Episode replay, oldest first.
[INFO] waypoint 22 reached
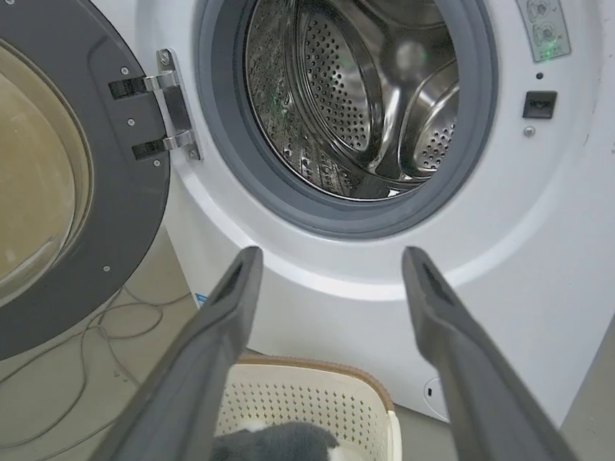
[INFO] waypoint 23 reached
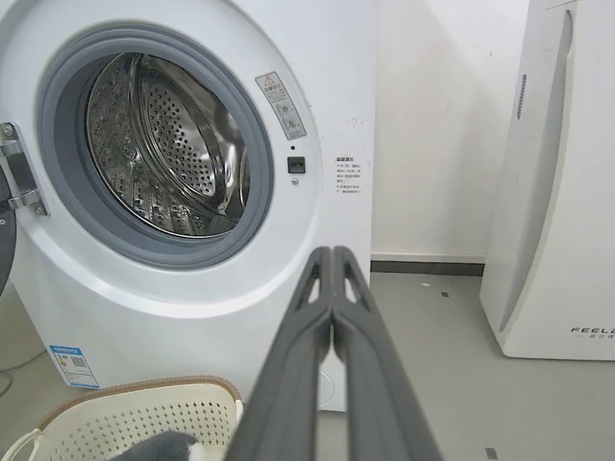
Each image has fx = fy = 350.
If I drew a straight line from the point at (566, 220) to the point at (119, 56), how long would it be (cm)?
roughly 70.7 centimeters
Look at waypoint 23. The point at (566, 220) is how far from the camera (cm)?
Around 55.6 centimeters.
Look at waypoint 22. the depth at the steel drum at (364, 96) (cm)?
Around 71.3 centimeters.
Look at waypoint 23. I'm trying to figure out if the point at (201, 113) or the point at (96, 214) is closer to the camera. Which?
The point at (96, 214).
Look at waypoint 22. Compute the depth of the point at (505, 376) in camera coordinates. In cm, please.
6.6 centimeters from the camera.
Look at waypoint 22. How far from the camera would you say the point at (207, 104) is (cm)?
I'd estimate 44.3 centimeters.
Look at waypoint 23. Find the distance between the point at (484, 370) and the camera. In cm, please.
I'd estimate 71.2 centimeters.
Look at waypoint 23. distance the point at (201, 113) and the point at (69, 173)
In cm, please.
It's about 34.6 centimeters.
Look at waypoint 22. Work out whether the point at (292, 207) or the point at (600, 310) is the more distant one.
The point at (292, 207), I'd say.
